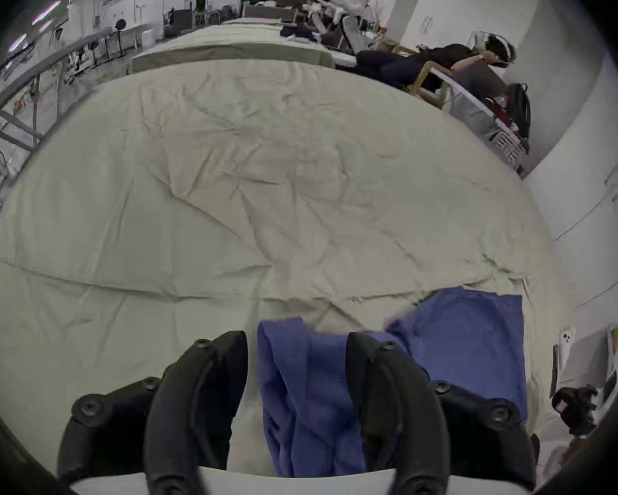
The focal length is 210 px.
Measured from the camera, the blue cloth near 290,384 is 11 centimetres away.
The picture puts the surface at 239,75 at a depth of 37 centimetres.
From where the picture was taken, the surface at 299,97 is about 35 centimetres away.
Comparing how far the surface at 119,258 and the surface at 459,274 are from the camera, the farther is the surface at 459,274.
The surface at 249,345 has a depth from the camera of 15 centimetres.
The distance separating the surface at 299,97 and the surface at 385,210 is roughly 30 centimetres.
The z-distance from the camera to the surface at 385,210 is 25 centimetres.
As the crow flies, the surface at 239,75 to the blue cloth near 290,384 is 58 centimetres.
